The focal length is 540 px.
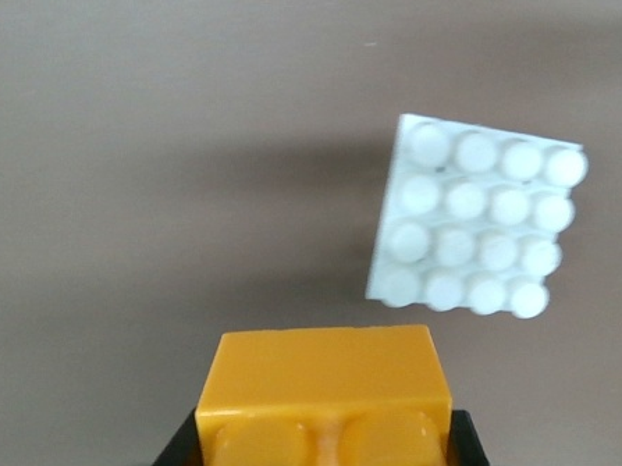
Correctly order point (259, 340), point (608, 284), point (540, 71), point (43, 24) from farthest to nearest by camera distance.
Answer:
1. point (608, 284)
2. point (540, 71)
3. point (43, 24)
4. point (259, 340)

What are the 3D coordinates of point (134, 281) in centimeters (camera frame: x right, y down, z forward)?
(-11.3, 3.1, 35.9)

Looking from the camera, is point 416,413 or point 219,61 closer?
point 416,413

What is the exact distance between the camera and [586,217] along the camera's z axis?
37.5 cm

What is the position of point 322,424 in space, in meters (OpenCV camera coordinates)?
(0.003, 0.046, 0.131)

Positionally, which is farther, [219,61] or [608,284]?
[608,284]

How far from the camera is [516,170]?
33.5 centimetres

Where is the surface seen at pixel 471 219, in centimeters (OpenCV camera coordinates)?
(10.5, -0.9, 34.6)

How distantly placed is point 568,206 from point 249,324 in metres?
0.231

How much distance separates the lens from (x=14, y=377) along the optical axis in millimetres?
372

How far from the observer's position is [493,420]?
42.4cm

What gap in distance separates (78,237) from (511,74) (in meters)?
0.292

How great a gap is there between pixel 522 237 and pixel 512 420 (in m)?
0.167

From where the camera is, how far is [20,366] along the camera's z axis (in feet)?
1.214

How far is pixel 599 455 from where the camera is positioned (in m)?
0.448

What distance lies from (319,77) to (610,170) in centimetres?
21.7

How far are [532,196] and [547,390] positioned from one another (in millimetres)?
171

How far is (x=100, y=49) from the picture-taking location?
0.314 m

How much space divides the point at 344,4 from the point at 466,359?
0.267 m

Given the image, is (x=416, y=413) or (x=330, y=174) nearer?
(x=416, y=413)

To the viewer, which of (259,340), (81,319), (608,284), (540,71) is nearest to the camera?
(259,340)

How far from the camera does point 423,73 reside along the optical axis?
1.093ft

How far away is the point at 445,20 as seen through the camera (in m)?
0.324
